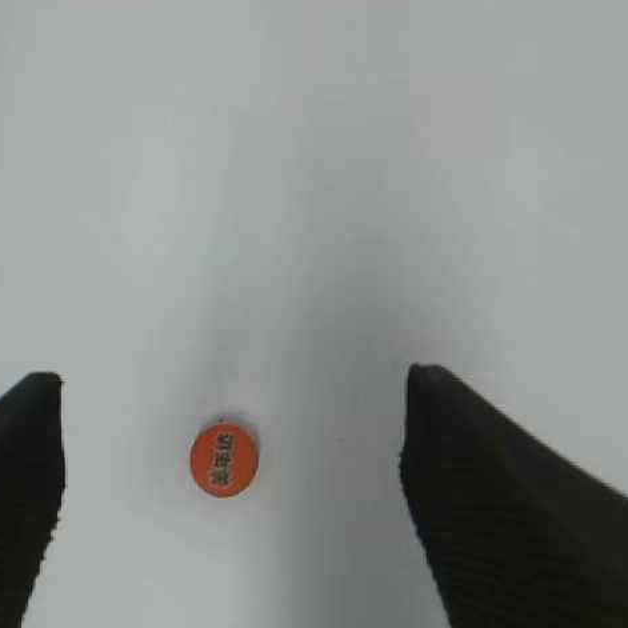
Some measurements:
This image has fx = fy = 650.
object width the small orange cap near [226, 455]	2.7 centimetres
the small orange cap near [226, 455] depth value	26.8 centimetres
